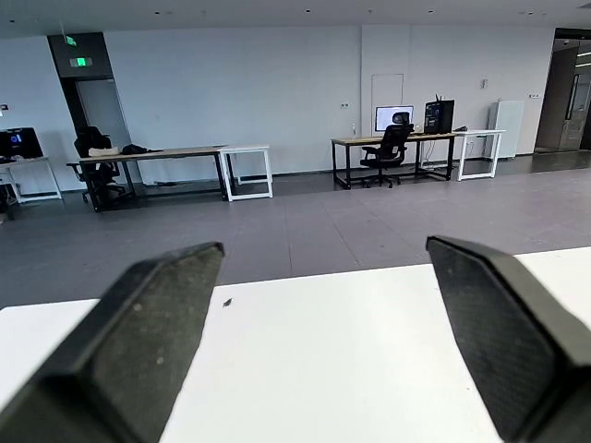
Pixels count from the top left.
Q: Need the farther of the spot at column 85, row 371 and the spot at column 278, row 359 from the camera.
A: spot at column 278, row 359
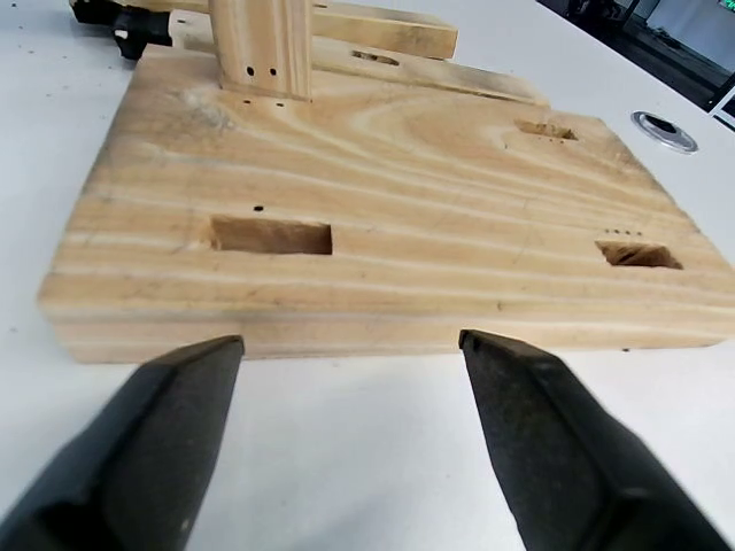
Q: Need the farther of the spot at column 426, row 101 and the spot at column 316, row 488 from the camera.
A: spot at column 426, row 101
